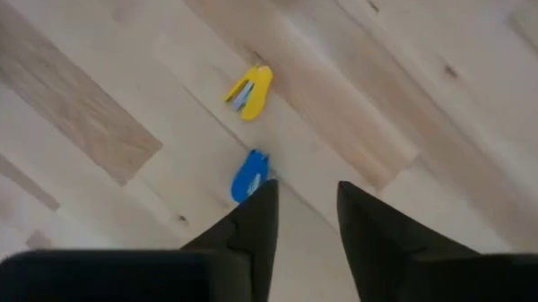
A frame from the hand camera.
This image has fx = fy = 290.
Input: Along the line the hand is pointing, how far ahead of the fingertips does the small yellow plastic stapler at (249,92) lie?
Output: About 10.7 centimeters
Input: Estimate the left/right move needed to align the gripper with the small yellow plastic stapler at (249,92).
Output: Left by 3.3 centimeters
